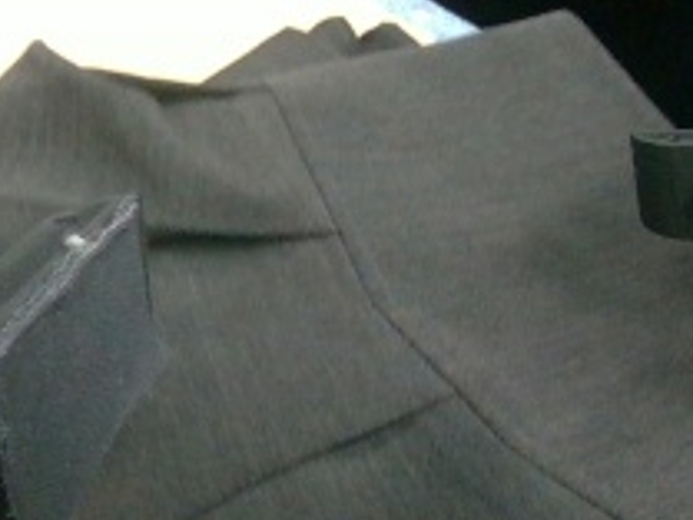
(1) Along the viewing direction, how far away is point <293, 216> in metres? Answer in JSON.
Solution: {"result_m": 0.173}
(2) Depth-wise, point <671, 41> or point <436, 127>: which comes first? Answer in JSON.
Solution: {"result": "point <436, 127>"}
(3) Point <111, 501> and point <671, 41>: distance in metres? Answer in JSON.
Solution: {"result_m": 1.131}
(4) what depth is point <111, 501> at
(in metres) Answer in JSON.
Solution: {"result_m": 0.131}
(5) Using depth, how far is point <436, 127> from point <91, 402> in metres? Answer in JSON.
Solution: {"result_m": 0.148}
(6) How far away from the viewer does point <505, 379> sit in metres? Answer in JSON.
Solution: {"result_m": 0.164}
